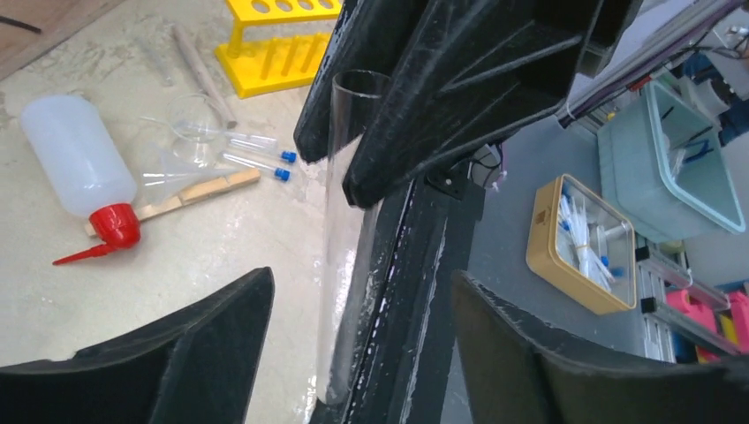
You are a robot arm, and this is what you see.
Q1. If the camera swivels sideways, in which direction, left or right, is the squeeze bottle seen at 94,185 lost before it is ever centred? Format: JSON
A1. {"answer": "right"}

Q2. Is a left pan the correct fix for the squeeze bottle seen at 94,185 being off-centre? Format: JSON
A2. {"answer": "yes"}

